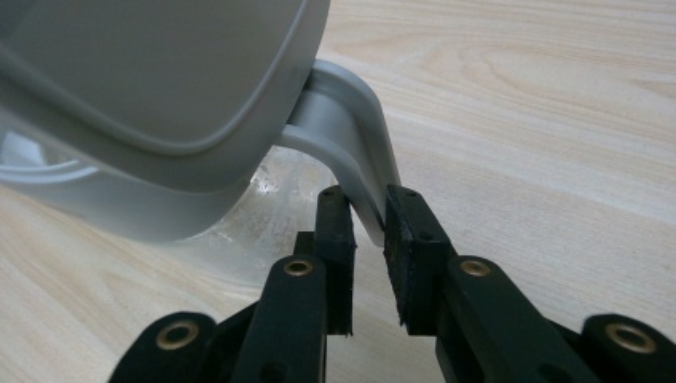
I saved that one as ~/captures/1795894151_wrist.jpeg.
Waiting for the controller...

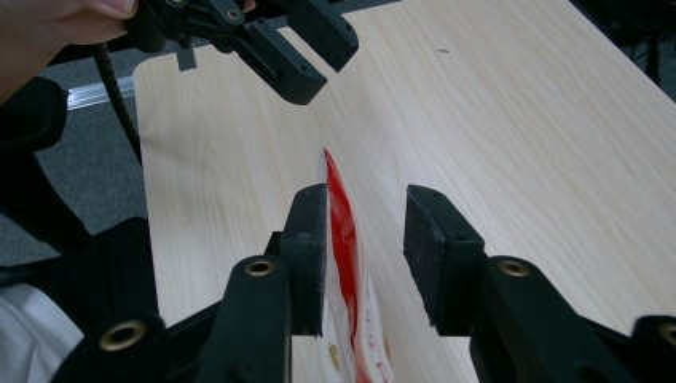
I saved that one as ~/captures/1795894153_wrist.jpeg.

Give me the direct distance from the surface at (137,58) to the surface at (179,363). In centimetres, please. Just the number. 144.6
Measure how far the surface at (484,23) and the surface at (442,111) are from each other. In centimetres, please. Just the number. 16.8
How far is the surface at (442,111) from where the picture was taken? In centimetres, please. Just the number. 39.6
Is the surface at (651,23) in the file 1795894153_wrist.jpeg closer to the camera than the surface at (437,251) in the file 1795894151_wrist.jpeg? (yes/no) No
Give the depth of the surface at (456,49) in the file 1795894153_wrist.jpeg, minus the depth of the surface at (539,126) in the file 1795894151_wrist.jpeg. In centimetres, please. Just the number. 27.6
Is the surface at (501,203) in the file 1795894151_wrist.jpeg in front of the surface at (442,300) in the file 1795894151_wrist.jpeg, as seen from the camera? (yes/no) No
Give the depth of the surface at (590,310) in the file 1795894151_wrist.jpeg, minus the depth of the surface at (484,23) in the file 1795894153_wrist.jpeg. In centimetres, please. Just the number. -33.6
